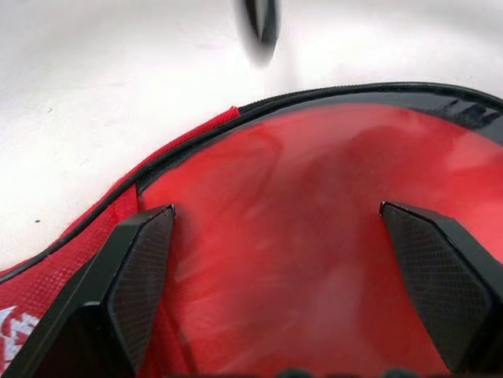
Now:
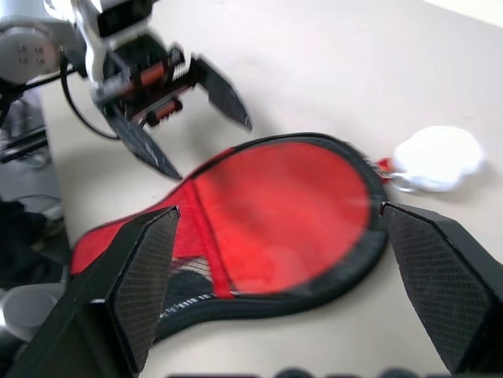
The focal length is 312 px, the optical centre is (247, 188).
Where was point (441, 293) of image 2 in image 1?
on the gripper
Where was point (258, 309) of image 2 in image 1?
out of view
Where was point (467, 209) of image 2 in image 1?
out of view
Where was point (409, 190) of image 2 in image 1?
out of view
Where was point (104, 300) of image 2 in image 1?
on the gripper
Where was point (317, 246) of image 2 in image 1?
out of view
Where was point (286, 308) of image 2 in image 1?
out of view
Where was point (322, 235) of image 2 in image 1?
out of view
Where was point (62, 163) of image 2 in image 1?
out of view
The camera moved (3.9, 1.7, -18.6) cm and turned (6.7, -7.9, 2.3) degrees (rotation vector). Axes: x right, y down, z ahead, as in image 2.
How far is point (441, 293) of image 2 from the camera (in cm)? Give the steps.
In image 1: it moves with the camera, so can't triangulate
Depth ≈ 7.1 cm
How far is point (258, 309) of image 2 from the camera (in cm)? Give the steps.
In image 1: out of view, so can't triangulate
Depth ≈ 21.8 cm
